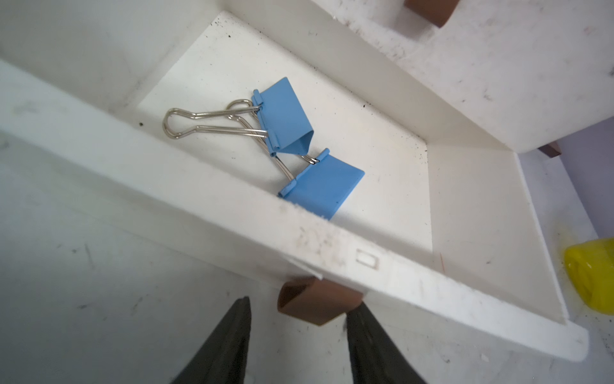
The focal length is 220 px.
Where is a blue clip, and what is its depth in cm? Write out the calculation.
Location: (282, 117)
Edge pixels: (271, 86), (295, 154)
Size in the image = √((295 − 271)² + (154 − 86)²) = 72 px
Actual size ≈ 4.7 cm
Depth = focal length × actual size ÷ size in the image = 220 × 4.7 ÷ 72 = 14.4 cm
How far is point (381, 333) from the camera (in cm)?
7.1
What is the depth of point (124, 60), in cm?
9.9
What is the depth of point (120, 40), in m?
0.09
